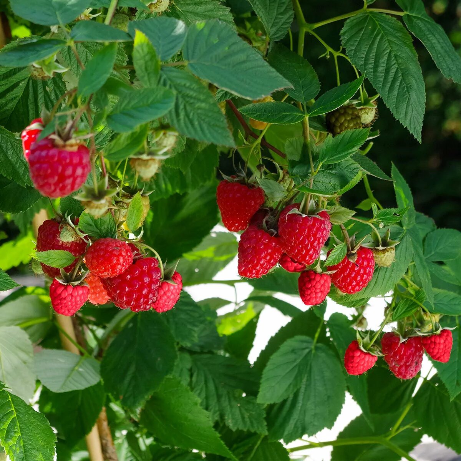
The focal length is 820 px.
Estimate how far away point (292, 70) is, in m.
0.351
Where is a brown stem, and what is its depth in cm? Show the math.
Pixel: (251, 131)
Edge pixels: (226, 101), (285, 158)
Apparent size = √((285 − 226)² + (158 − 101)²) = 82 px
Actual size ≈ 3.7 cm
Distance from the camera = focal length × actual size ÷ apparent size = 820 × 3.7 ÷ 82 = 37.0 cm
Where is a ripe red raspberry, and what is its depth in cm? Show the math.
Pixel: (58, 167)
Edge pixels: (29, 167), (90, 167)
Apparent size = 90 − 29 = 61 px
Actual size ≈ 1.9 cm
Distance from the camera = focal length × actual size ÷ apparent size = 820 × 1.9 ÷ 61 = 25.5 cm
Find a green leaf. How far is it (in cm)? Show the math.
Pixel: (388, 65)
Edge pixels: (360, 13), (420, 141)
Apparent size = √((420 − 360)² + (141 − 13)²) = 141 px
Actual size ≈ 6.2 cm
Distance from the camera = focal length × actual size ÷ apparent size = 820 × 6.2 ÷ 141 = 36.1 cm
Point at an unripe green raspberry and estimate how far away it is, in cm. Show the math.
Pixel: (343, 119)
Edge pixels: (326, 125), (359, 114)
Apparent size = √((359 − 326)² + (125 − 114)²) = 35 px
Actual size ≈ 1.6 cm
Distance from the camera = focal length × actual size ÷ apparent size = 820 × 1.6 ÷ 35 = 37.5 cm
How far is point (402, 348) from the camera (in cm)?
38.6
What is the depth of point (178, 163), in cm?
39.7
